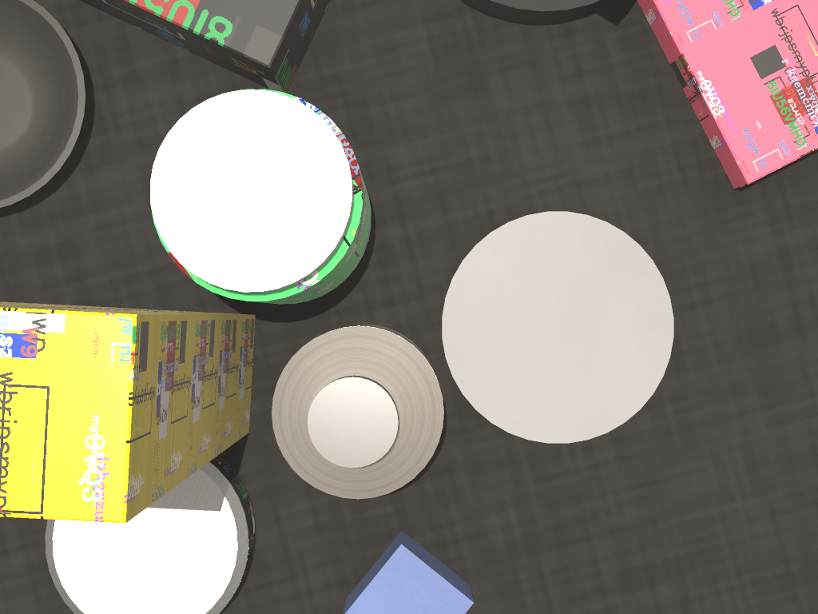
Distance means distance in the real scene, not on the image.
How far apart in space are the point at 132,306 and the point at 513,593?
20.9cm

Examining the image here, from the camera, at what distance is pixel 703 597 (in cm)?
64.1

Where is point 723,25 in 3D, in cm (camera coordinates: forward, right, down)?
(61.6, 13.2, -11.8)

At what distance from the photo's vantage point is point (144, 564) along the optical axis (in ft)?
1.99

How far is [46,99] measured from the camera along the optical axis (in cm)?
63.7

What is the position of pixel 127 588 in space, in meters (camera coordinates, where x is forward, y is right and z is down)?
(0.606, -0.117, 0.116)

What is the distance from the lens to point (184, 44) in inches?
24.47

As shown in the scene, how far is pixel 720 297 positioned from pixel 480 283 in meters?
0.11

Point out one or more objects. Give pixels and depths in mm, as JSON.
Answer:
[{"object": "jar", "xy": [260, 198], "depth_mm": 495}, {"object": "bottle", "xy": [358, 412], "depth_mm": 483}]

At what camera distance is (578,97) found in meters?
0.64

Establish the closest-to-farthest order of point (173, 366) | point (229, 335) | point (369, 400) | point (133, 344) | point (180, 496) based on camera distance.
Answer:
point (133, 344), point (173, 366), point (369, 400), point (229, 335), point (180, 496)

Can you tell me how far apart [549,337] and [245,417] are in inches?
5.35

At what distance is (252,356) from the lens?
63.6cm

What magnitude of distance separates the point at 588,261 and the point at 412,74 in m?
0.11

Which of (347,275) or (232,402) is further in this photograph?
(347,275)

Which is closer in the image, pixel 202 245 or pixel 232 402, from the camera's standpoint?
pixel 202 245

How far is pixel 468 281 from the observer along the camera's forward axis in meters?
0.64

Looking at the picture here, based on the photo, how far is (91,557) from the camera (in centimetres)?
60.6
